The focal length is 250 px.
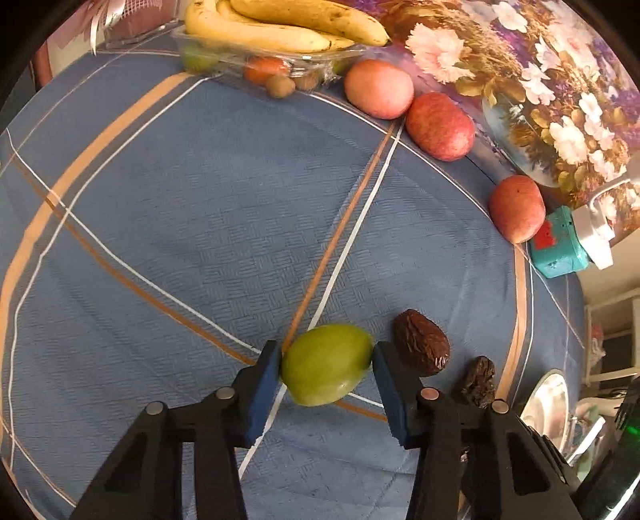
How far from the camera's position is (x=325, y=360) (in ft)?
0.35

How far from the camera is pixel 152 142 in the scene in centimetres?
13.1

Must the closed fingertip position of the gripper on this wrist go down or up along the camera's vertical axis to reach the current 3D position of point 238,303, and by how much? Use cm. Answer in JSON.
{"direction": "up", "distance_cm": 2.2}

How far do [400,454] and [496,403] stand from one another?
3.99 inches

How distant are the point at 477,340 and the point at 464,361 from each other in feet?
0.08

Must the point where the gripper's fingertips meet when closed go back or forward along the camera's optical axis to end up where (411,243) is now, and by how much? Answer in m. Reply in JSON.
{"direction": "forward", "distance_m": 0.041}

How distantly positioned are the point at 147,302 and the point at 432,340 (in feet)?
0.54

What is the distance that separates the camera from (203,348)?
11.6 centimetres

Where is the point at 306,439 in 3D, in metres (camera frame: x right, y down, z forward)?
(-0.010, 0.090, 0.119)

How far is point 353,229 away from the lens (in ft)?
0.53

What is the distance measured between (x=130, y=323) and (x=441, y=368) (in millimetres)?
183

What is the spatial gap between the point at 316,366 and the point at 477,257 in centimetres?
17.9

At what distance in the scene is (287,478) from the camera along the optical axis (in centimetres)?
10.8

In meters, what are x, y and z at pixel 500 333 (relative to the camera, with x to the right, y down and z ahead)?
(0.163, 0.049, 0.182)

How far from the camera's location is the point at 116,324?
10.1 cm

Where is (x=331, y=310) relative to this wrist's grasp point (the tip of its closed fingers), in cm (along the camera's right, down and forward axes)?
(0.5, -1.7, 1.3)

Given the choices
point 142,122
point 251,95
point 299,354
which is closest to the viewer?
point 299,354

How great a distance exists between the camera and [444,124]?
178 mm

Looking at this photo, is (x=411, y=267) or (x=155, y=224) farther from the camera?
(x=411, y=267)

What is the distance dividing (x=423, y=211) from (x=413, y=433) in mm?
169

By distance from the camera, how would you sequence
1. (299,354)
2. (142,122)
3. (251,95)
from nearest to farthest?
(299,354), (142,122), (251,95)

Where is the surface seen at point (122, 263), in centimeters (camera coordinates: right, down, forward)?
(-11.9, -1.1, 10.9)

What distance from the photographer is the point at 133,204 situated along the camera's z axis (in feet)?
0.39

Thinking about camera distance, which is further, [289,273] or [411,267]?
[411,267]

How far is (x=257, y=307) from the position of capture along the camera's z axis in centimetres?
13.0

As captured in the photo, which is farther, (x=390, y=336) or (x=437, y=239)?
(x=437, y=239)

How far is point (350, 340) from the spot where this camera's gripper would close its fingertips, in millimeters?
23
